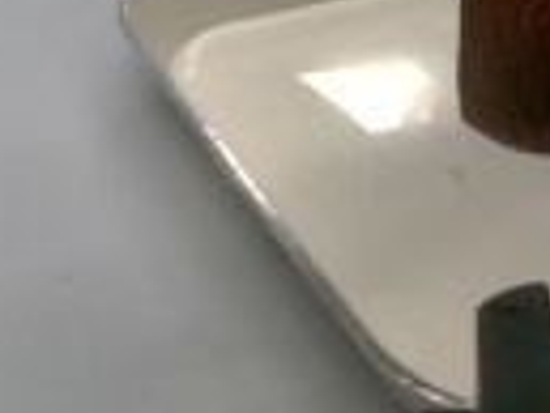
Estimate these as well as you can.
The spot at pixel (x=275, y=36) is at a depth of 23.3 cm.
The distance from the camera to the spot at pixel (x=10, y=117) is 21.1 cm.
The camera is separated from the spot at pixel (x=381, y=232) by 18.1 cm.
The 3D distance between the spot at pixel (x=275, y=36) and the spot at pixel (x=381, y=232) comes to 7.2 cm.
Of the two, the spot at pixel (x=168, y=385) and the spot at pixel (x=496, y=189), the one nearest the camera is the spot at pixel (x=168, y=385).
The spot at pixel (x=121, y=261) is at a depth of 17.9 cm.
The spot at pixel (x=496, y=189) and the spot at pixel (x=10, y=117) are 10.3 cm apart.
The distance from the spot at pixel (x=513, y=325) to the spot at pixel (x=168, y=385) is 7.9 cm.
